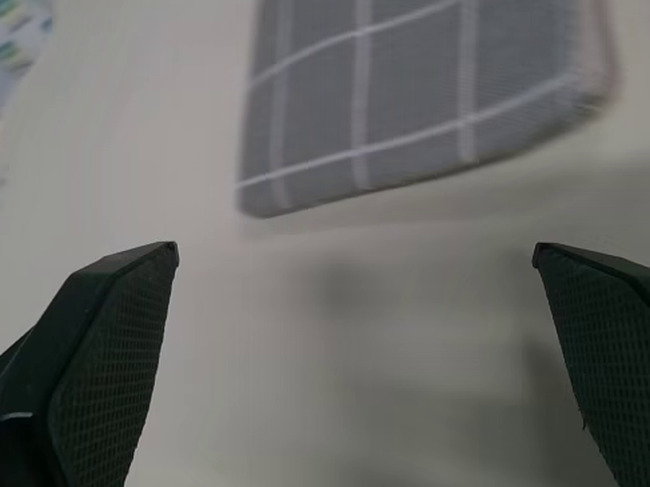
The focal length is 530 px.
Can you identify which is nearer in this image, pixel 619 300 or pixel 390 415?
pixel 619 300

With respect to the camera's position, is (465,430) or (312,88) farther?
(312,88)

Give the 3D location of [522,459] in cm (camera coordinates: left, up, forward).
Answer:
(-3.8, -4.1, 10.4)

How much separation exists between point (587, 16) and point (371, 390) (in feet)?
0.339

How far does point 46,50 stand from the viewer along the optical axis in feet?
1.739

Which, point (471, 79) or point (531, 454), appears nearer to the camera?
point (531, 454)

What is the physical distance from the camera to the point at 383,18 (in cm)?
15.7

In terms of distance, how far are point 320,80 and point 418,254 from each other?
0.228ft

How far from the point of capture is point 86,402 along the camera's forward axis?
64 mm

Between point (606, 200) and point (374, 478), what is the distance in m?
0.079

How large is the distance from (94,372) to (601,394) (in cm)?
7.4

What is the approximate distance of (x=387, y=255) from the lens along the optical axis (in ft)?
0.469

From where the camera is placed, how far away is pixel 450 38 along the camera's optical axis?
0.454 feet

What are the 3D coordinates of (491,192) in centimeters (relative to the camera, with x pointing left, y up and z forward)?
(-4.0, 1.2, 12.8)

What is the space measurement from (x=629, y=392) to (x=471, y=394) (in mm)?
41

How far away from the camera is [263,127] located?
0.185m

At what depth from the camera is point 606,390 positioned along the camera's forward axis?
82mm

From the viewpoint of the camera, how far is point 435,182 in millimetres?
140

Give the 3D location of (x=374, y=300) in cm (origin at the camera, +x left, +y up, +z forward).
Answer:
(-1.3, -1.5, 14.1)

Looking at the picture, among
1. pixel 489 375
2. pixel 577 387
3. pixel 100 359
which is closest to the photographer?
pixel 100 359

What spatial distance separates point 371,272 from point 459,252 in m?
0.026

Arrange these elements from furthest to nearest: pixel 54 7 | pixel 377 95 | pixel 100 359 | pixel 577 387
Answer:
1. pixel 54 7
2. pixel 377 95
3. pixel 577 387
4. pixel 100 359

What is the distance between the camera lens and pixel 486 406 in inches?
4.41
